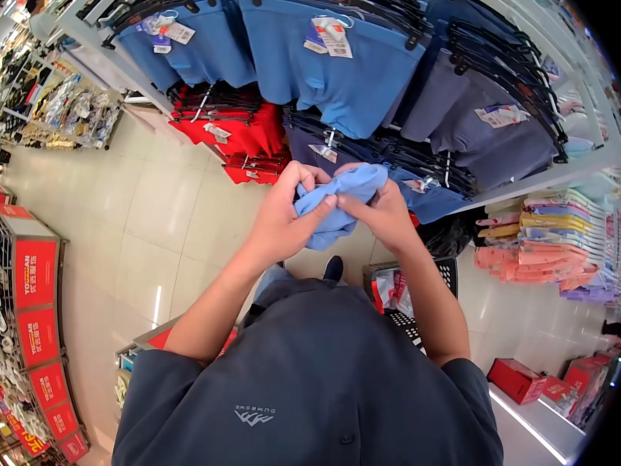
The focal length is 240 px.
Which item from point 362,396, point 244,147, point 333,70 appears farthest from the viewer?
point 244,147

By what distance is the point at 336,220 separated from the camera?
0.329m

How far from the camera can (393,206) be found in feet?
0.974

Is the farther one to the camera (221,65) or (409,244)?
(221,65)

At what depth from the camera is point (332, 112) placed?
0.511 metres

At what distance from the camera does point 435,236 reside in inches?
49.03

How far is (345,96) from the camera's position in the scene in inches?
18.02

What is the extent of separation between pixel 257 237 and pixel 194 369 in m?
0.214

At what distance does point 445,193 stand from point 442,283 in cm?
44.8

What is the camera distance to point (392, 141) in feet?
1.998

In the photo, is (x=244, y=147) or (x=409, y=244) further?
(x=244, y=147)

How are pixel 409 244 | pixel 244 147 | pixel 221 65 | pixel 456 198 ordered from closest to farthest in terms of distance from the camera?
pixel 409 244
pixel 221 65
pixel 456 198
pixel 244 147

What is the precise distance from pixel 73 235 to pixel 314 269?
225.4 cm

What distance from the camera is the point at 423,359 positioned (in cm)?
27.9

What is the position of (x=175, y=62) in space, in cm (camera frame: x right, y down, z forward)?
(-30.6, -41.3, 39.4)

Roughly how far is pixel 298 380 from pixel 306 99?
56.8 cm

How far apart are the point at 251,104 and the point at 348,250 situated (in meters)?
1.016

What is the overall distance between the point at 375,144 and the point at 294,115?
0.246 m

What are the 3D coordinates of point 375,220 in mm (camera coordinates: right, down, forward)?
(84, -15, 297)

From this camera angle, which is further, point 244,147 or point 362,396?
point 244,147

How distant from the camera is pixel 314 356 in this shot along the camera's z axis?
0.251 m

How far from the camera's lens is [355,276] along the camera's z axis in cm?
142.8

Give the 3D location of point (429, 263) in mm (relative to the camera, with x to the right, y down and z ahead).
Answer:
(169, 43, 307)
